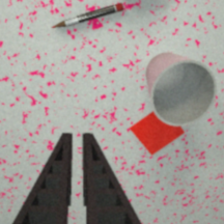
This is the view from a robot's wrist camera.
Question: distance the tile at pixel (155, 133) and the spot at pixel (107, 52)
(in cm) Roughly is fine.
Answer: ~14 cm

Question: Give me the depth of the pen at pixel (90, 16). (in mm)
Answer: Depth: 344 mm.

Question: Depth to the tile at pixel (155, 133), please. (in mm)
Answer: The camera is 437 mm from the tile at pixel (155, 133).

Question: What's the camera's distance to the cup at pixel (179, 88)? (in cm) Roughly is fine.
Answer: Close to 40 cm.

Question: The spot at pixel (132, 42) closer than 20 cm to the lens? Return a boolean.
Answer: false

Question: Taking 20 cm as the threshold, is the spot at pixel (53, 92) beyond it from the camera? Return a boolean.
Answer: true

